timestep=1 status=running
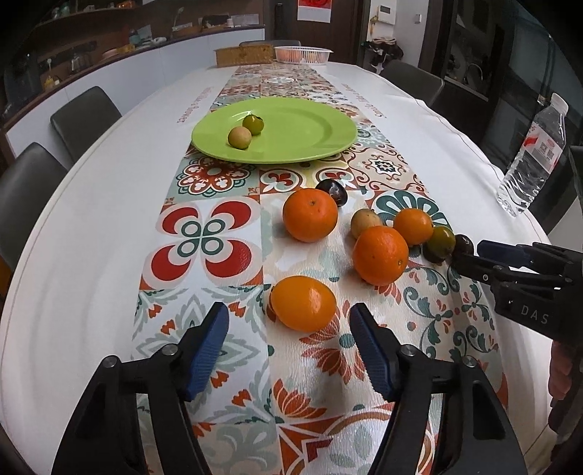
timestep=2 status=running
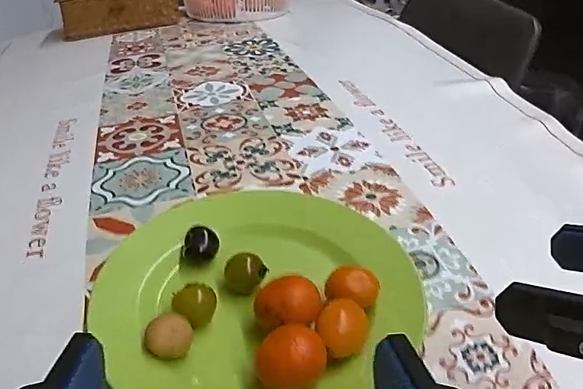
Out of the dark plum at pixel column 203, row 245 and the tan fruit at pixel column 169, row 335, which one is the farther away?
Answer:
dark plum
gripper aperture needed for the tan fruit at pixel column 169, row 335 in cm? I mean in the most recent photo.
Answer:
2.8
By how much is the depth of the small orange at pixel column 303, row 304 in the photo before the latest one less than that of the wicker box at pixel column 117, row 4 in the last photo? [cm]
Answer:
77.8
